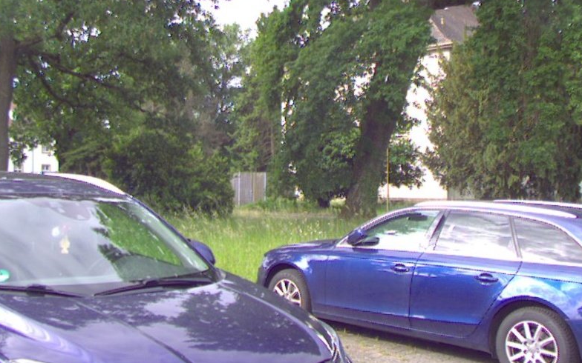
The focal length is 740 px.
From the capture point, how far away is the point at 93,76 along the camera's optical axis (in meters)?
27.7

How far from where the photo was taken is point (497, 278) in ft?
20.7

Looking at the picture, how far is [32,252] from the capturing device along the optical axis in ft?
14.8

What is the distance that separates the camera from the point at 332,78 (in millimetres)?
22610

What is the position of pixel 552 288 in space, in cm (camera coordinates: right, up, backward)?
(205, -81, -600)

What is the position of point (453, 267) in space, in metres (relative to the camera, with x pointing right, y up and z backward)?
(1.42, -0.73, -6.60)

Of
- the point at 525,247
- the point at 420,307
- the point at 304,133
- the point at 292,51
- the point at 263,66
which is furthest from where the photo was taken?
the point at 263,66

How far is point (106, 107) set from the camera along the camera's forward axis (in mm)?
28536

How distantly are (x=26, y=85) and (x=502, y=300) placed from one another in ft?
82.4

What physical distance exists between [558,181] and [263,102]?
965 inches

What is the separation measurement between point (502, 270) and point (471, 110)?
1495 inches

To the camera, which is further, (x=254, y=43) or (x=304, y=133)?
(x=254, y=43)

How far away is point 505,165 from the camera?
4093cm

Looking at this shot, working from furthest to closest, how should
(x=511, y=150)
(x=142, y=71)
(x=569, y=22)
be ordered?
(x=511, y=150) > (x=142, y=71) > (x=569, y=22)

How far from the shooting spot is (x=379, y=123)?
26219 millimetres

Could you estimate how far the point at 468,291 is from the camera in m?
6.51

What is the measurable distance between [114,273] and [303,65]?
924 inches

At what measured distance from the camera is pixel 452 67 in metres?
45.9

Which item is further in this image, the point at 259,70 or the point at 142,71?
the point at 259,70

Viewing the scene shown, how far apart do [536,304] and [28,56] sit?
23.7m

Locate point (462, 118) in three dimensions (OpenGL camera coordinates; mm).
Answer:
(9430, 3411, -42148)

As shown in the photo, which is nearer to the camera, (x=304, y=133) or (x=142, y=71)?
(x=304, y=133)

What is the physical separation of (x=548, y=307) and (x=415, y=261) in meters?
1.29
